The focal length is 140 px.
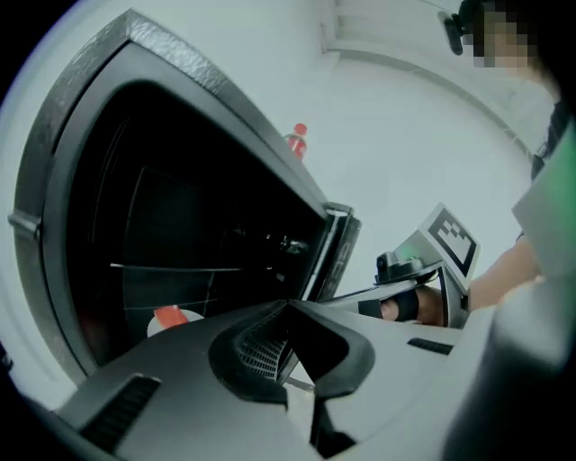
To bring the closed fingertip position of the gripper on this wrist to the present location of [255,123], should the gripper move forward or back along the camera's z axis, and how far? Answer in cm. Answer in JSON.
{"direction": "back", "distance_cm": 2.4}

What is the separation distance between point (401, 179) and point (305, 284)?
70.4 centimetres

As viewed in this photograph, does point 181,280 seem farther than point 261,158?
Yes

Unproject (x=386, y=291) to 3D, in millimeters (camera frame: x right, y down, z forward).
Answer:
(75, 46, 86)

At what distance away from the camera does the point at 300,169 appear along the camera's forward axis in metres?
0.150

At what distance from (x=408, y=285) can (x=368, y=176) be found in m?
0.660

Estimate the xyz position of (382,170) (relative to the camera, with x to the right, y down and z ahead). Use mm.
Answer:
(471, -305, 567)

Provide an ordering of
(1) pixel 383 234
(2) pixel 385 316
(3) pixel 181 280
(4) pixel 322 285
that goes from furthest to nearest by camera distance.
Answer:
(1) pixel 383 234
(3) pixel 181 280
(4) pixel 322 285
(2) pixel 385 316

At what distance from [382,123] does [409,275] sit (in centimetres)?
93.3

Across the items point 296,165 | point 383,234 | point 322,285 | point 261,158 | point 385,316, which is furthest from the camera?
point 383,234

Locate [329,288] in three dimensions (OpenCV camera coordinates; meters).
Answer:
(0.093, 0.128, 0.285)

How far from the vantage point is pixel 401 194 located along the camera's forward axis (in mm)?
544

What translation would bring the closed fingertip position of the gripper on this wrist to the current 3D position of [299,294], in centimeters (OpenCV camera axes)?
(1.7, 9.1, 18.3)

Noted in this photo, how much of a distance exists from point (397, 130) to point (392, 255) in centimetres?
90.8

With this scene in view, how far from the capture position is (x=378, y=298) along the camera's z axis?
78mm

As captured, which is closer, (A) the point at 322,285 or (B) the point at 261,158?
(B) the point at 261,158

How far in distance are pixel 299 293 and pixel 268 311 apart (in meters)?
0.227

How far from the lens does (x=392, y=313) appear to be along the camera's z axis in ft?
0.255

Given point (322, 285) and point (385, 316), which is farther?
point (322, 285)

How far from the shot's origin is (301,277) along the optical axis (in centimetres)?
29.6

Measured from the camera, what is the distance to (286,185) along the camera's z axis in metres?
0.142

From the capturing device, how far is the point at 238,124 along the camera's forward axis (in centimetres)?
7.7

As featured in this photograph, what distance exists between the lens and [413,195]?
525 millimetres

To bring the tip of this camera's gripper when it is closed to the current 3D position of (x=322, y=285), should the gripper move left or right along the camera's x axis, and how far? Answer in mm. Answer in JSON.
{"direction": "right", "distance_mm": 66}

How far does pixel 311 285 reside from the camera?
289 millimetres

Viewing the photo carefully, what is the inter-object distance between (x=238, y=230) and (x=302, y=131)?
0.997 ft

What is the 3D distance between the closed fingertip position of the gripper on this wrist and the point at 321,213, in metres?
0.166
